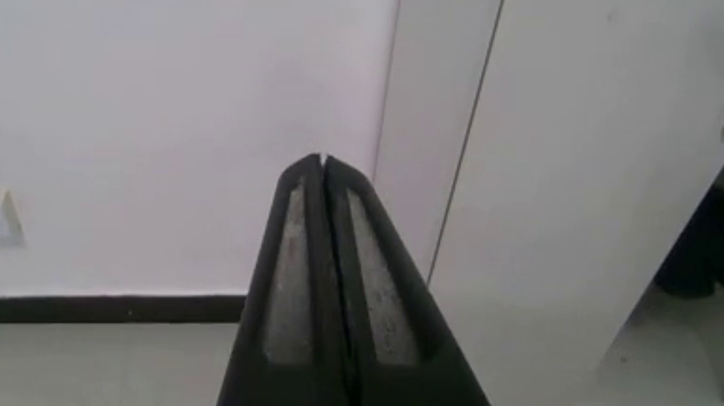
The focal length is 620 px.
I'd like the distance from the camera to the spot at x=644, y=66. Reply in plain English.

0.451 m or so.

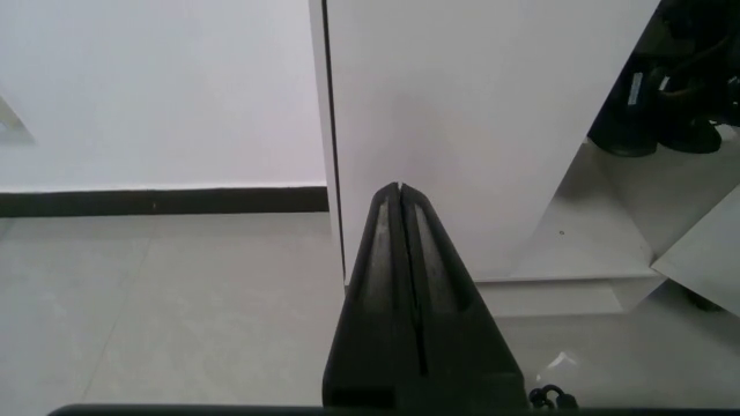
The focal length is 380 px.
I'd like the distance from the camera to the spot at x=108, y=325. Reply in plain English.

0.566 m or so.

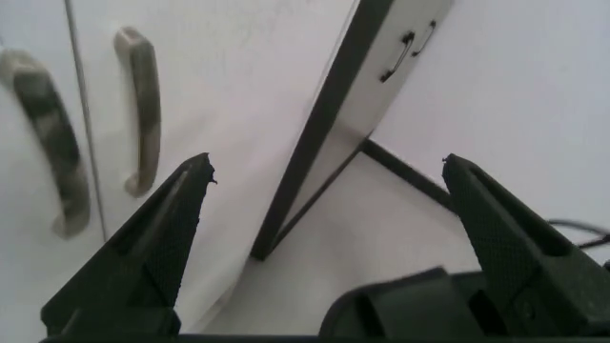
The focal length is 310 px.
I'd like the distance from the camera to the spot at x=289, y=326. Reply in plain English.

0.752 m or so.

